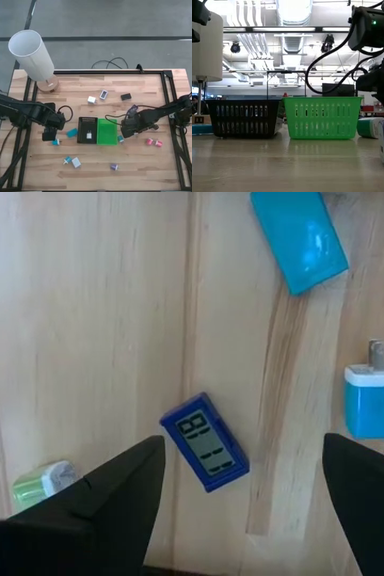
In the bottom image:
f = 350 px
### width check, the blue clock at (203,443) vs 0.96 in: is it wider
yes

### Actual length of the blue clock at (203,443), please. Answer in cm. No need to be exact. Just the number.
6

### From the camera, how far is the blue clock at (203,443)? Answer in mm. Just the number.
234

